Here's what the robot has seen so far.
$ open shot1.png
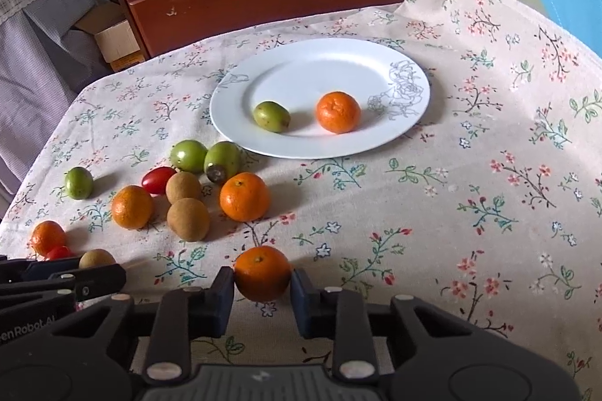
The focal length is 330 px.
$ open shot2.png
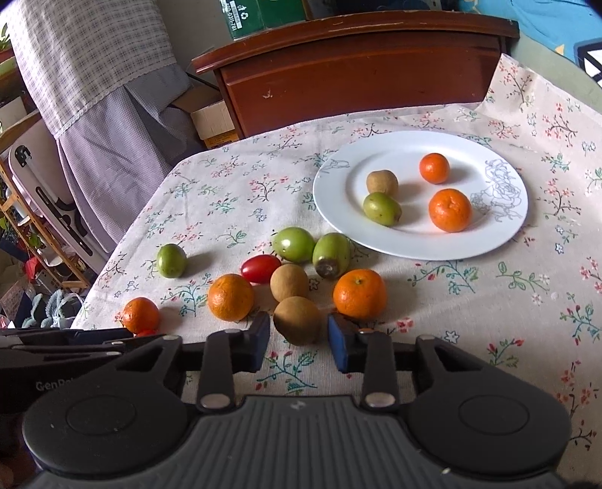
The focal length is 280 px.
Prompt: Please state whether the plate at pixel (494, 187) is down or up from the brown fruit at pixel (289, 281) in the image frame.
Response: up

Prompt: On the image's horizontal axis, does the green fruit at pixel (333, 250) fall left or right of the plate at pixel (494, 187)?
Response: left

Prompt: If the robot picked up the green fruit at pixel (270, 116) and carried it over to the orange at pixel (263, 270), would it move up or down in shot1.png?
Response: down

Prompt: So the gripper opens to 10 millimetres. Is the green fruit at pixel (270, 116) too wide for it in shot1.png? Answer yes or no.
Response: yes

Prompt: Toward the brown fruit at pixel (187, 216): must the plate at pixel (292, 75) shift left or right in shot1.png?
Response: left

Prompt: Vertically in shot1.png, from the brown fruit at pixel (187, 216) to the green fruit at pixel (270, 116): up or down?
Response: up

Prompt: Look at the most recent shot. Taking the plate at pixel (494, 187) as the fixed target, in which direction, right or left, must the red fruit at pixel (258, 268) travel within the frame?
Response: right

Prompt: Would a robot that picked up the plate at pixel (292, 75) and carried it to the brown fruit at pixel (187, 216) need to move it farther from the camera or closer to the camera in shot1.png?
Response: closer

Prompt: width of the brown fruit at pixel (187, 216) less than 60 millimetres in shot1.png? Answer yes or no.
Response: yes

